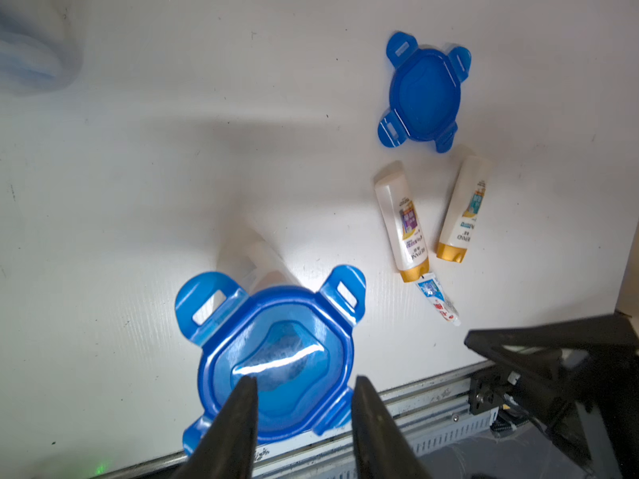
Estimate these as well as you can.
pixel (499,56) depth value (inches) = 12.7
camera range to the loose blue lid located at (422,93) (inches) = 11.4
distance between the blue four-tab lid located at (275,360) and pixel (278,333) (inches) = 0.6
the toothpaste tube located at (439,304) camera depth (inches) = 14.0
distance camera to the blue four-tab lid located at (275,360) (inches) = 5.6
